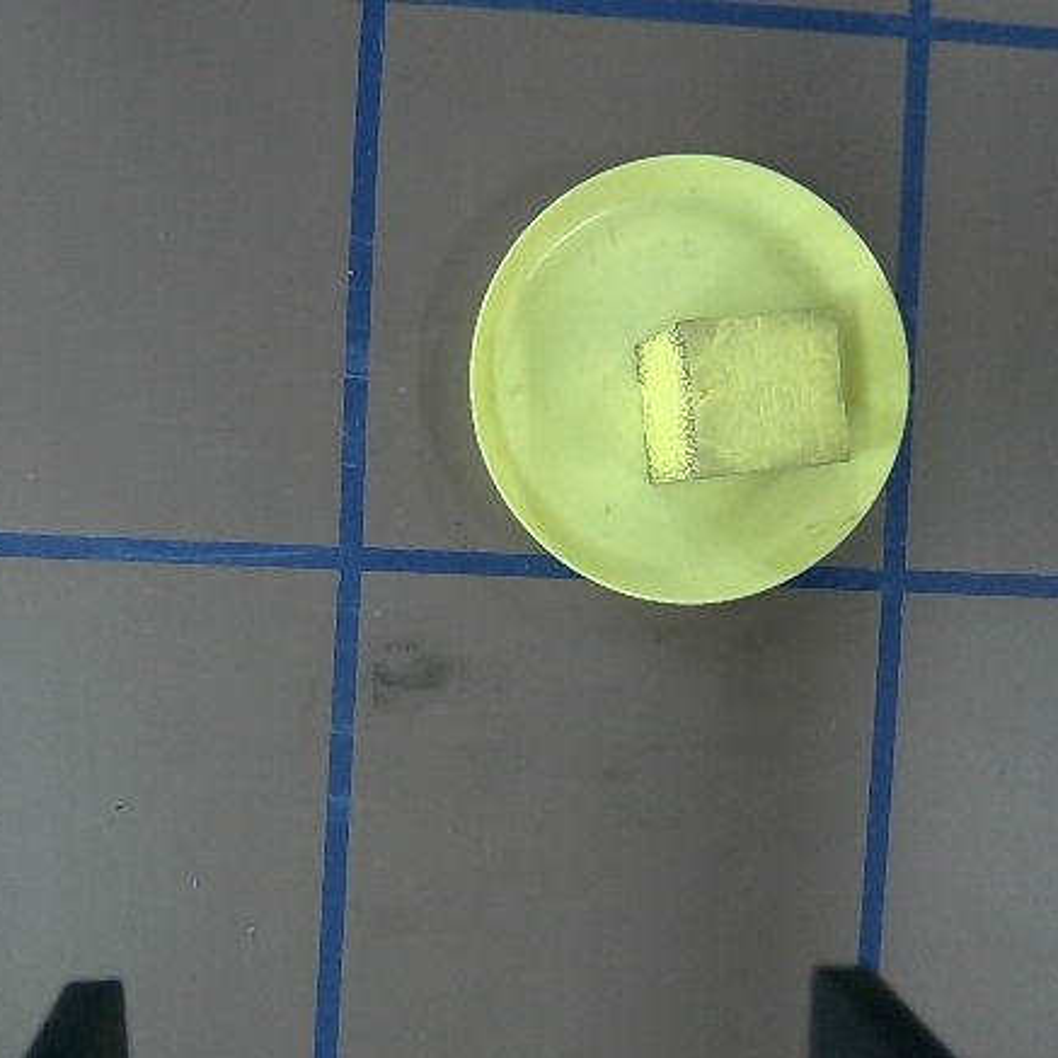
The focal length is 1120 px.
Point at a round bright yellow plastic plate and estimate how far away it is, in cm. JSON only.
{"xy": [652, 243], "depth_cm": 47.5}
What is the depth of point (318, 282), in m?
0.47
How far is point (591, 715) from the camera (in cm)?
48.4
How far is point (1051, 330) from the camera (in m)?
0.49
